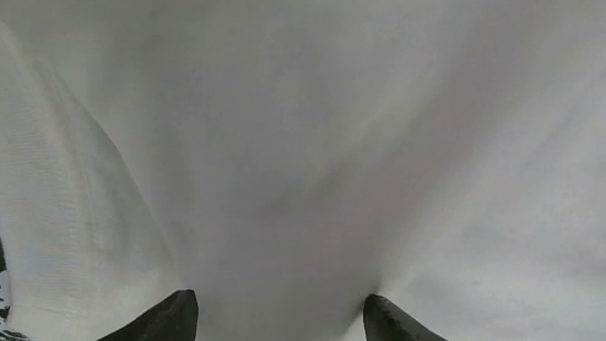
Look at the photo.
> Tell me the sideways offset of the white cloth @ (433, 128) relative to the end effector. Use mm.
Right: 49 mm
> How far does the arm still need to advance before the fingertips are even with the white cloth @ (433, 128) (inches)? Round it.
2 in
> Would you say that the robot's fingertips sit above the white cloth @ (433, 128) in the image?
No
